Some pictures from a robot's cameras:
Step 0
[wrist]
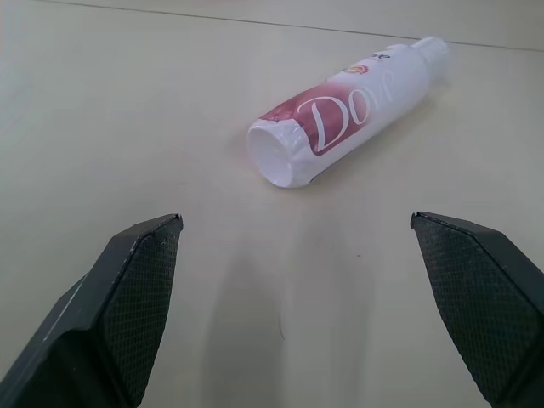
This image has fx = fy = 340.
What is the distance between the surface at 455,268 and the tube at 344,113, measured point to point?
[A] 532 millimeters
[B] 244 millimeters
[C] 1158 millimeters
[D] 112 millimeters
D
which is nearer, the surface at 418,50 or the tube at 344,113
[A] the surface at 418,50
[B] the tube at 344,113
B
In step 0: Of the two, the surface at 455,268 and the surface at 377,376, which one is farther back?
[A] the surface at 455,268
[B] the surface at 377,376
B
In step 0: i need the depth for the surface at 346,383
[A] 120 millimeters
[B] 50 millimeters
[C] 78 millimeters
A
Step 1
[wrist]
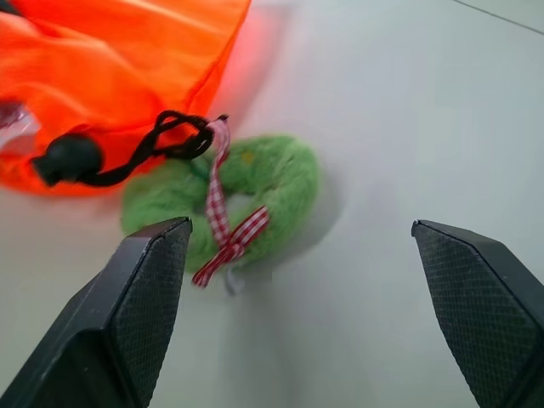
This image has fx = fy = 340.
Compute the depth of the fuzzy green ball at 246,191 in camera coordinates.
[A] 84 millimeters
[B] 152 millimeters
B
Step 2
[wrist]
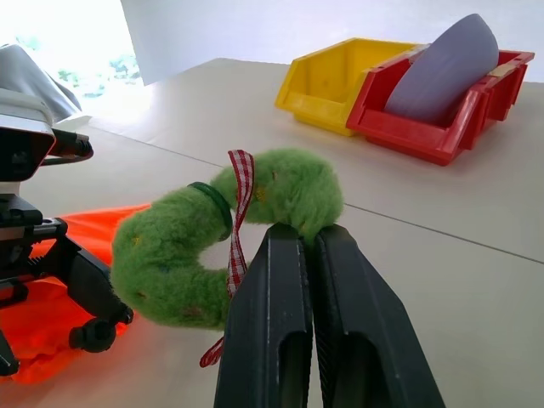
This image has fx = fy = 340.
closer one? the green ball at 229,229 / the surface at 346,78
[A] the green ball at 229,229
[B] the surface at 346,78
A
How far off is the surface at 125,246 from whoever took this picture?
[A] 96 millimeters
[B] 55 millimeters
A
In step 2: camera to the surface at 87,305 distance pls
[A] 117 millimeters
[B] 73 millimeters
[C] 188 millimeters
C
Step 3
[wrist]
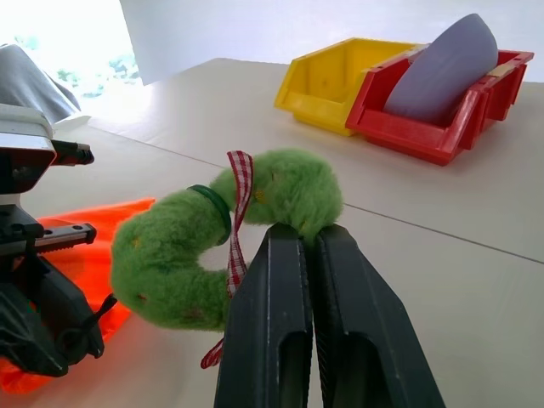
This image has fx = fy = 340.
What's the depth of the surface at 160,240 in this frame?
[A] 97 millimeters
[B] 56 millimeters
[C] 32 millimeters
A
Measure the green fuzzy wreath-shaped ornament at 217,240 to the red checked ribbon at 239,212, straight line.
13 millimeters
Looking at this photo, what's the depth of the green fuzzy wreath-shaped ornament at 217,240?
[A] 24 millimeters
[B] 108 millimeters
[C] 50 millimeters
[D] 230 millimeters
B
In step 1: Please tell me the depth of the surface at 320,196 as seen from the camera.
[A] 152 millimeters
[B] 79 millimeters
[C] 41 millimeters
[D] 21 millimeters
A
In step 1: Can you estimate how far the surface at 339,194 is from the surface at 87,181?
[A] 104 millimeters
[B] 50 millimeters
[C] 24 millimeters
A
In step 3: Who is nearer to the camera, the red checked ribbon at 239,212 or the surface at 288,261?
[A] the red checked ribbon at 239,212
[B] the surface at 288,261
B
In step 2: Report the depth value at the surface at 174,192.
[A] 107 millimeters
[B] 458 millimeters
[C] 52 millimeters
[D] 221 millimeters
A
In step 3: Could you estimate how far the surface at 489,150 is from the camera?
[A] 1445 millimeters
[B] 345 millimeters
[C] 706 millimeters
B
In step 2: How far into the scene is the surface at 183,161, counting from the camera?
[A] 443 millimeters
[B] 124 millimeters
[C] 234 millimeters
A
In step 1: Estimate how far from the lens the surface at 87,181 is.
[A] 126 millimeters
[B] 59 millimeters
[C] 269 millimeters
A
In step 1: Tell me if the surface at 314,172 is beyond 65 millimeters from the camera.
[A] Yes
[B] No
A
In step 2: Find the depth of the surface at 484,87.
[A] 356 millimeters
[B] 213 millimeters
A
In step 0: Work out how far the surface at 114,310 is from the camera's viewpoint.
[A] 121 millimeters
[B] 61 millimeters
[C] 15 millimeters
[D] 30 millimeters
B
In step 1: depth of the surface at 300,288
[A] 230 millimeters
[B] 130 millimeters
B
